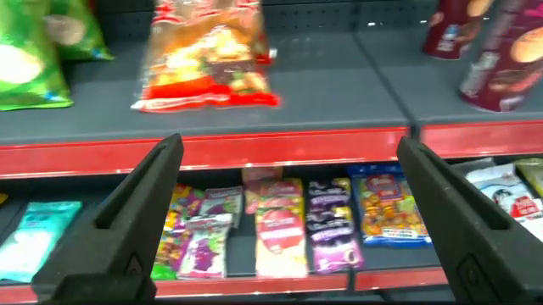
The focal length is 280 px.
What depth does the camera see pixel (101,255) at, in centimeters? 6.8
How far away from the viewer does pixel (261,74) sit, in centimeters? 34.7
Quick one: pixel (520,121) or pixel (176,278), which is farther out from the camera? pixel (176,278)
